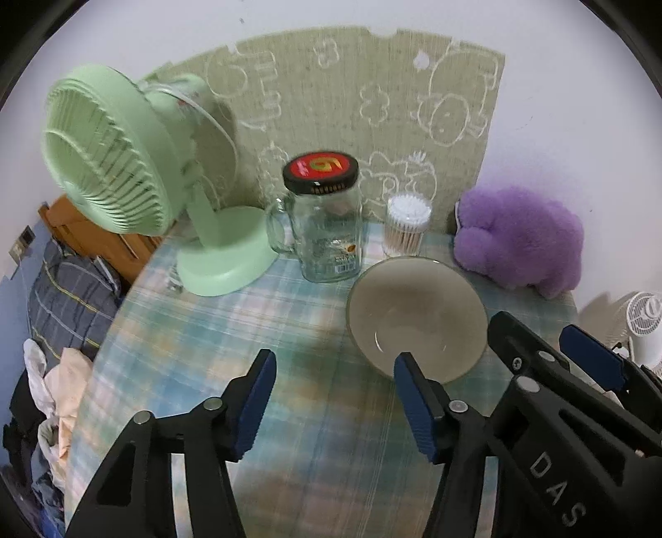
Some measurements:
Judging by depth only, is the point at (360, 313) nearer to the viewer than the plaid tablecloth at (232, 331)? Answer yes or no.
yes
Judging by depth only, is the green desk fan at (137, 178) nearer to the viewer than the purple plush at (519, 240)? Answer yes or no.
yes
Judging by depth only, is the point at (530, 332) nearer to the viewer than the point at (356, 120)? Answer yes or no.
yes
Judging by depth only, is the point at (513, 140) nearer to the viewer than the point at (371, 484)? Answer yes or no.
no
